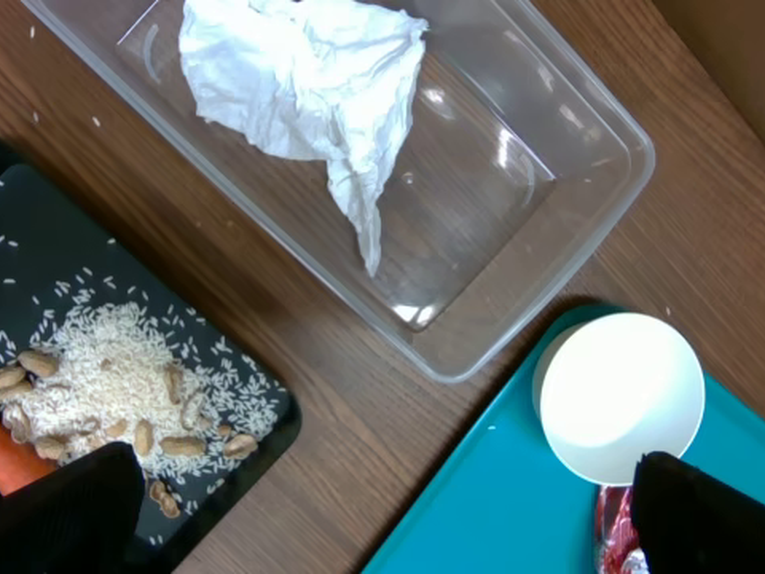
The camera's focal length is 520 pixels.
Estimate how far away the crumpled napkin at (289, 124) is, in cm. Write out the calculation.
True span: about 13.5 cm
Edges: (196, 108), (402, 145)
Span in pixels = sqrt((402 - 196)^2 + (145 - 108)^2) = 209 px
Distance = focal length * true span / span in pixels = 520 * 13.5 / 209 = 33.6 cm
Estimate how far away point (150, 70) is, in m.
0.346
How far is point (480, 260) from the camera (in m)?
0.384
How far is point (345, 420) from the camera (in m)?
0.379
